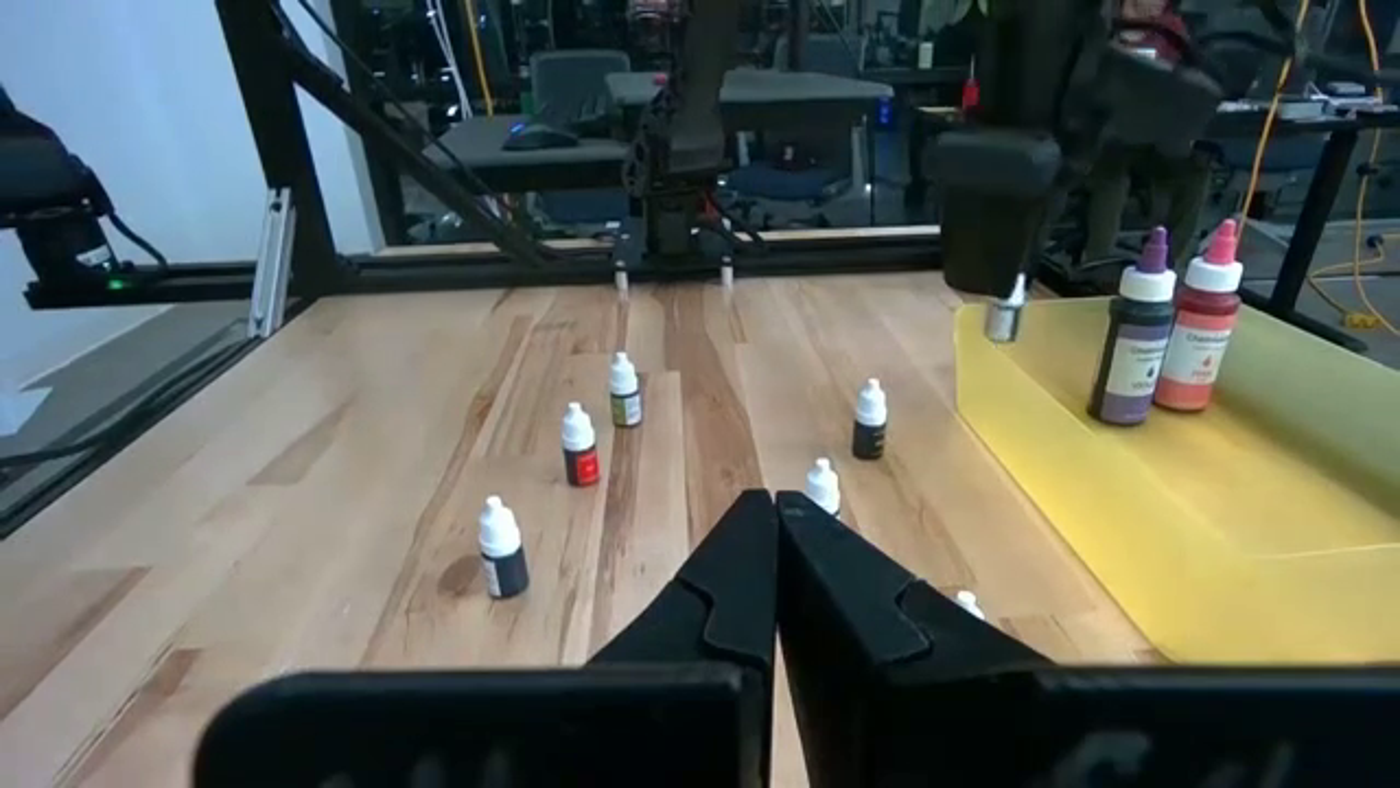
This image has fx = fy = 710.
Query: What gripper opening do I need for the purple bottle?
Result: 3.5 centimetres
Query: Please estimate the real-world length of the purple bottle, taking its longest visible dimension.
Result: 12.1 centimetres
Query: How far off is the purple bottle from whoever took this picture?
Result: 42.0 centimetres
